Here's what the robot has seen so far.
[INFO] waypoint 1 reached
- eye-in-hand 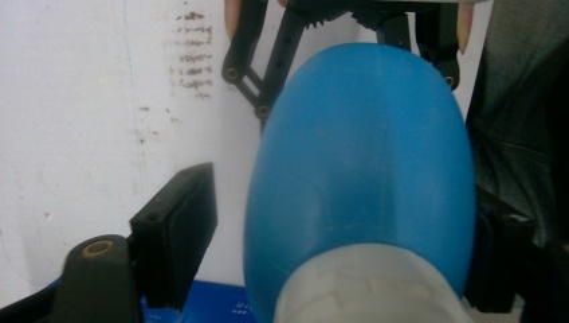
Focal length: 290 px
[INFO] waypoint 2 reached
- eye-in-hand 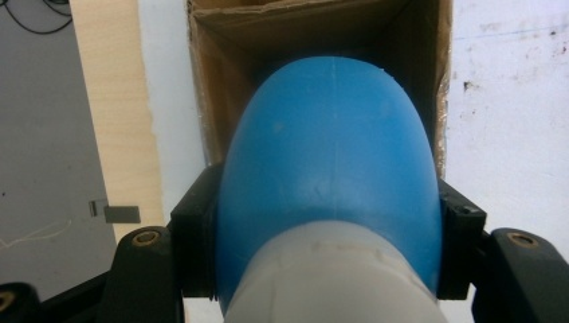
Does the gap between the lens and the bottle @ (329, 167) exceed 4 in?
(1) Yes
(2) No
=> (2) No
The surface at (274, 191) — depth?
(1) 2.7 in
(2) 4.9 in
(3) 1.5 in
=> (1) 2.7 in
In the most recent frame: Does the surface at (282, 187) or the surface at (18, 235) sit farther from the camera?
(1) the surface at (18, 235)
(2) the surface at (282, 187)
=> (1) the surface at (18, 235)
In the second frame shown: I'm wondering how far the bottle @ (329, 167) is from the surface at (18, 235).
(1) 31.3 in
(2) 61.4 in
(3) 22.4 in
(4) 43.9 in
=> (2) 61.4 in
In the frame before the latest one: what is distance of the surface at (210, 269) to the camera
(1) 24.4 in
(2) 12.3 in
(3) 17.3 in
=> (2) 12.3 in
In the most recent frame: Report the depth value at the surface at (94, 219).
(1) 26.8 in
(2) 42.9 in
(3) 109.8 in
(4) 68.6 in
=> (2) 42.9 in
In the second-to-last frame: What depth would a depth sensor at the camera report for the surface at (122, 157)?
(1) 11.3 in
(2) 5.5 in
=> (1) 11.3 in
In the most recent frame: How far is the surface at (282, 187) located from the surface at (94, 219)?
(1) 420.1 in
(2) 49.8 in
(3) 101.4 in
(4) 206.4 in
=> (2) 49.8 in
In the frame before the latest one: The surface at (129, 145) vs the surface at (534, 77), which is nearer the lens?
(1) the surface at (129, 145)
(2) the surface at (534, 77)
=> (1) the surface at (129, 145)
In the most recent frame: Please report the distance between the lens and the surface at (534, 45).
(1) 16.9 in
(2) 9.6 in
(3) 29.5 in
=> (2) 9.6 in
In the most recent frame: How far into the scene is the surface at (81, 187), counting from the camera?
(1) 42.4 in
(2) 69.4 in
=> (1) 42.4 in
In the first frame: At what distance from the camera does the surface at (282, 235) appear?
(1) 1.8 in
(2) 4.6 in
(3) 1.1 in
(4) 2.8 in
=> (4) 2.8 in
